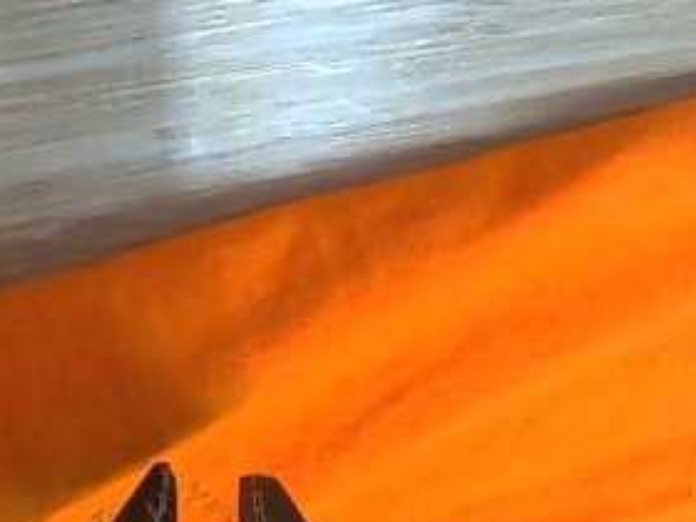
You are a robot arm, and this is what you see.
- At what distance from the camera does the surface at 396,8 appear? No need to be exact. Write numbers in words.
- six inches
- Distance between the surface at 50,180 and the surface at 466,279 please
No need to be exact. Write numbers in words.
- three inches
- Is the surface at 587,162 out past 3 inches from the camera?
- yes
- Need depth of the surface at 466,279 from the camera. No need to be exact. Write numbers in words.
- seven inches
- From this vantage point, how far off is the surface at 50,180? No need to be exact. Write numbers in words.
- five inches
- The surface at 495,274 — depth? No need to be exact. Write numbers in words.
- seven inches
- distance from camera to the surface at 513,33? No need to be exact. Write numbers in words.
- six inches
